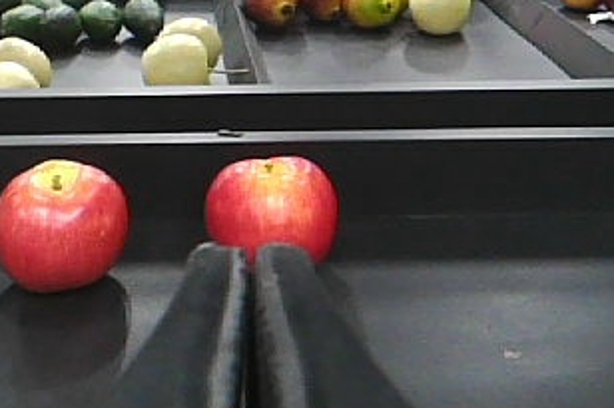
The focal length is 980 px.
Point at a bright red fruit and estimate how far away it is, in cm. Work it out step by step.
Location: (266, 198)
Endpoints: (206, 208), (337, 208)
Size in the image = 337 − 206 = 131 px
True size ≈ 9.6 cm
Distance from the camera = focal length × true size / size in the image = 980 × 9.6 / 131 = 71.8 cm
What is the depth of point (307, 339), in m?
0.092
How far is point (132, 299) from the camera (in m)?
0.706
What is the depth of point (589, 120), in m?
0.922
